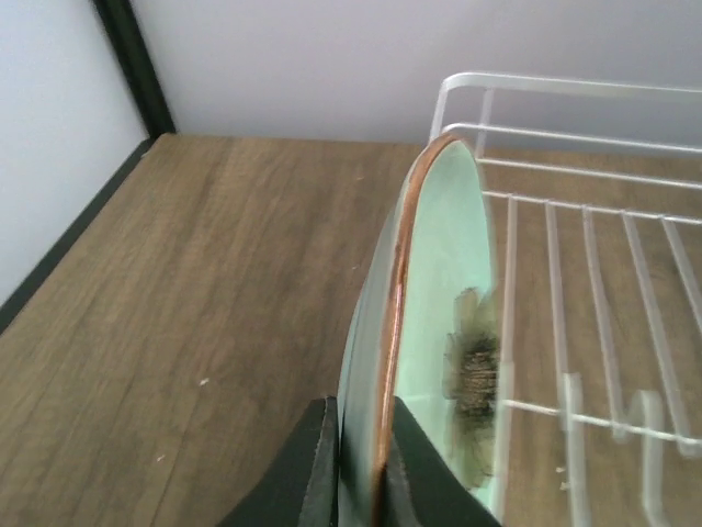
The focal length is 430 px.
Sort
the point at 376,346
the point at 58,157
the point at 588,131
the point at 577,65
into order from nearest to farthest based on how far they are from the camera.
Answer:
the point at 376,346 → the point at 58,157 → the point at 577,65 → the point at 588,131

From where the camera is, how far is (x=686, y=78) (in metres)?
0.445

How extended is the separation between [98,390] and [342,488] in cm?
26.8

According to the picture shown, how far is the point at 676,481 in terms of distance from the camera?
23.5cm

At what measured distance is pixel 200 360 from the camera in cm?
29.7

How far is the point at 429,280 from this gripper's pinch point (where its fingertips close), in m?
0.086

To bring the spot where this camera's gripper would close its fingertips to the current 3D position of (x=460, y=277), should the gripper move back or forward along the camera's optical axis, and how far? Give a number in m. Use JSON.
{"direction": "forward", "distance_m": 0.102}

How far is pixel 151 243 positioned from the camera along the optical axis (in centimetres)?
37.8

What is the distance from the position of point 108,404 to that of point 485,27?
1.542 ft

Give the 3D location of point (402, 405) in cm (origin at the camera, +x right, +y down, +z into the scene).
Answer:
(0.9, 2.7, 8.5)

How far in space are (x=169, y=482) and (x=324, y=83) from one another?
1.407 ft

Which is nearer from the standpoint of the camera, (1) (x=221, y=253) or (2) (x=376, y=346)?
(2) (x=376, y=346)

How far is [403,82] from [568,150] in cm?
19.7

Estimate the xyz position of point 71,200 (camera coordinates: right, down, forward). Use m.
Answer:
(-0.286, -0.067, 0.428)

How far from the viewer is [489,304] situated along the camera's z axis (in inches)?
8.97

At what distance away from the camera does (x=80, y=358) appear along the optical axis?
0.987ft

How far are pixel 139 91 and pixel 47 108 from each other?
0.430 feet

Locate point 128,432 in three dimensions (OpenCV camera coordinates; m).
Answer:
(-0.141, 0.102, 0.264)

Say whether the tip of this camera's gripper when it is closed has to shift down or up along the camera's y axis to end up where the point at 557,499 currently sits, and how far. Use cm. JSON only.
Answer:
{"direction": "down", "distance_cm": 9.1}

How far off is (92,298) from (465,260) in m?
0.296

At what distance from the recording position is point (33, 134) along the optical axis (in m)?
0.380

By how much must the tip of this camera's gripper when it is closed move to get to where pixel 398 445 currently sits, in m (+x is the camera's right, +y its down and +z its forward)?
(0.006, -0.006, -0.026)

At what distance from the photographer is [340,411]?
8.9cm

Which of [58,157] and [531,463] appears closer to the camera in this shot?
[531,463]

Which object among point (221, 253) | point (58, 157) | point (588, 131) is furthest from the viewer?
point (588, 131)

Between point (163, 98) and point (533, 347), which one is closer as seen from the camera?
point (533, 347)

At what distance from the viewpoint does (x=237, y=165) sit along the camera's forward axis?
17.92 inches
